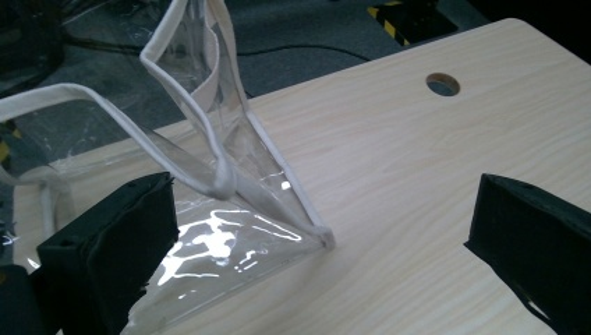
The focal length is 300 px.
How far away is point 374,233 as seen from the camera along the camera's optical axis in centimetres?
31.6

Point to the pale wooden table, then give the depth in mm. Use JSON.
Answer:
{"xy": [418, 173], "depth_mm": 357}

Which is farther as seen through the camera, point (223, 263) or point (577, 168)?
point (577, 168)

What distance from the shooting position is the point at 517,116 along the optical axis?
0.413 meters

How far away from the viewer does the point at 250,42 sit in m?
1.473

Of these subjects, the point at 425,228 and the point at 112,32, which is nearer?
the point at 425,228

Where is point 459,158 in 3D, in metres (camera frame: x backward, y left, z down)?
(-0.371, -0.202, -0.011)

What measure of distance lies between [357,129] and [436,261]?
0.590 feet

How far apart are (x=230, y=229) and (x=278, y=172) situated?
0.276 feet

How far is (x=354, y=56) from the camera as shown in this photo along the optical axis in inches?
56.99

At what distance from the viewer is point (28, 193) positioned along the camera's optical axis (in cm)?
32.4

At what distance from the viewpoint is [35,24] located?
127.2 cm

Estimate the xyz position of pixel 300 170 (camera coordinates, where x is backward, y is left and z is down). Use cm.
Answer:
(-35.3, -0.6, 0.4)

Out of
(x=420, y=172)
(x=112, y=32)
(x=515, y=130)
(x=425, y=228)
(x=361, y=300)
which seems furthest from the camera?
(x=112, y=32)

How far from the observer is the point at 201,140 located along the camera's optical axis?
1.219 ft

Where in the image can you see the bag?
[230, 182]

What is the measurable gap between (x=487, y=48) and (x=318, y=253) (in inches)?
17.59

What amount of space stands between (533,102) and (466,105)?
0.101 metres

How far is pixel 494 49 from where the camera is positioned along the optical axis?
1.611 feet
